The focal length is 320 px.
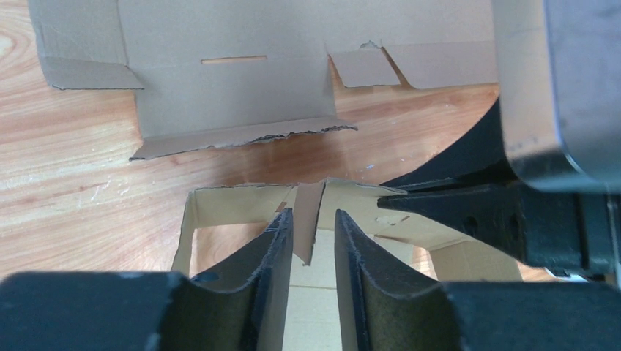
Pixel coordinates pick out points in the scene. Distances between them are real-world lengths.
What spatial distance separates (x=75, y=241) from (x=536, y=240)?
1.032 feet

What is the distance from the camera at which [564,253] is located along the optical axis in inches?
3.20

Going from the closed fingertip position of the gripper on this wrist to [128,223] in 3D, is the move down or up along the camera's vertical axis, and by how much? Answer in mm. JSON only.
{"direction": "down", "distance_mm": 21}

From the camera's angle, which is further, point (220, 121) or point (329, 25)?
point (329, 25)

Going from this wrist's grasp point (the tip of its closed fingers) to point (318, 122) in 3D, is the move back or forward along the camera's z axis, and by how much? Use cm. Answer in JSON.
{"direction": "forward", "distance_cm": 13.9}

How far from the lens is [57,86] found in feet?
0.660

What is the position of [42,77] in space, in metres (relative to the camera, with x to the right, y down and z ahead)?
(-0.222, -0.083, 0.254)

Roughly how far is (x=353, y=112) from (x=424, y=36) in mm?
118

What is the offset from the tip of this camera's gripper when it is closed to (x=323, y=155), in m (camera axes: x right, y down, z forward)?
(0.008, -0.040, 0.164)

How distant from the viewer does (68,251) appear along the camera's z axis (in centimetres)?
25.8

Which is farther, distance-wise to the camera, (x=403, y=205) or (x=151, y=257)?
(x=151, y=257)

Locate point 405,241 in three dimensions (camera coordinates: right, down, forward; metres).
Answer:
(0.090, 0.064, 0.319)

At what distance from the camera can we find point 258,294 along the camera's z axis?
2.58 inches

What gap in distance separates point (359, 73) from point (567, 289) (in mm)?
284

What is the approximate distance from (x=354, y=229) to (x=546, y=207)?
0.194 ft

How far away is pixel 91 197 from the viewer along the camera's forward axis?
0.861 ft

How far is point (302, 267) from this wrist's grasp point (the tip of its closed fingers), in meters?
0.171

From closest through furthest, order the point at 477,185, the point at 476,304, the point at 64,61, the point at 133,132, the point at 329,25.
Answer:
1. the point at 476,304
2. the point at 477,185
3. the point at 64,61
4. the point at 133,132
5. the point at 329,25

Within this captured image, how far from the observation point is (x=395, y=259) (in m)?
0.091

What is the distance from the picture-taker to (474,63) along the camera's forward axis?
350 mm

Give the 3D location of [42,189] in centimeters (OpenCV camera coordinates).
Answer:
(-22.2, 0.8, 25.3)

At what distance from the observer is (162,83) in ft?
0.900

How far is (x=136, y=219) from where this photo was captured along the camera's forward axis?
271 millimetres

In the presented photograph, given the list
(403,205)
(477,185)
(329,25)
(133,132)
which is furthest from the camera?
(329,25)

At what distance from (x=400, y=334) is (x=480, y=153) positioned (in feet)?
0.280

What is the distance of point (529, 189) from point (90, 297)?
9.5cm
